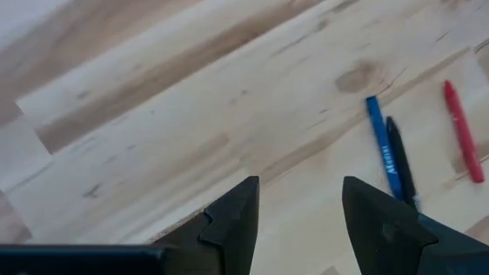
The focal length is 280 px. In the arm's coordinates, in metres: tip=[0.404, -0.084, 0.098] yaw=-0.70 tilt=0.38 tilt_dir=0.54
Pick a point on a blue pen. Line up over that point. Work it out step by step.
Blue pen: at (383, 145)
Going straight down, the gripper lands at: (276, 168)
Offset right in the picture ≈ 0.085 m
Offset up in the picture ≈ 0.018 m
Picture right, in the arm's axes = (cos(yaw), sin(yaw)) = (cos(-0.70), sin(-0.70)) = (0.765, -0.644)
Picture up, in the arm's axes = (-sin(yaw), cos(yaw)) = (0.644, 0.765)
Move = offset right × picture right + offset up × picture up = 0.085 × (0.765, -0.644) + 0.018 × (0.644, 0.765) = (0.077, -0.041) m
Goal = tip + move = (0.404, -0.084) + (0.077, -0.041) = (0.481, -0.125) m
Length of the move = √(0.077² + (-0.041)²) = 0.087 m
Lined up to begin with (within 0.02 m)? 0.087 ≥ 0.02, so no
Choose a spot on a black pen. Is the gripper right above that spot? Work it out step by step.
Black pen: at (400, 160)
Going straight down, the gripper lands at: (276, 168)
Offset right in the picture ≈ 0.098 m
Offset up in the picture ≈ 0.006 m
Picture right, in the arm's axes = (cos(yaw), sin(yaw)) = (cos(-0.70), sin(-0.70)) = (0.765, -0.644)
Picture up, in the arm's axes = (-sin(yaw), cos(yaw)) = (0.644, 0.765)
Move = offset right × picture right + offset up × picture up = 0.098 × (0.765, -0.644) + 0.006 × (0.644, 0.765) = (0.079, -0.059) m
Goal = tip + move = (0.404, -0.084) + (0.079, -0.059) = (0.483, -0.143) m
Length of the move = √(0.079² + (-0.059)²) = 0.099 m
Lined up (within 0.02 m)? 0.099 ≥ 0.02, so no
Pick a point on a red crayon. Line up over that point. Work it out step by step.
Red crayon: at (461, 130)
Going straight down, the gripper lands at: (276, 168)
Offset right in the picture ≈ 0.153 m
Offset up in the picture ≈ 0.029 m
Picture right, in the arm's axes = (cos(yaw), sin(yaw)) = (cos(-0.70), sin(-0.70)) = (0.765, -0.644)
Picture up, in the arm's axes = (-sin(yaw), cos(yaw)) = (0.644, 0.765)
Move = offset right × picture right + offset up × picture up = 0.153 × (0.765, -0.644) + 0.029 × (0.644, 0.765) = (0.136, -0.076) m
Goal = tip + move = (0.404, -0.084) + (0.136, -0.076) = (0.540, -0.160) m
Length of the move = √(0.136² + (-0.076)²) = 0.156 m
Lined up to begin with (within 0.02 m)? 0.156 ≥ 0.02, so no
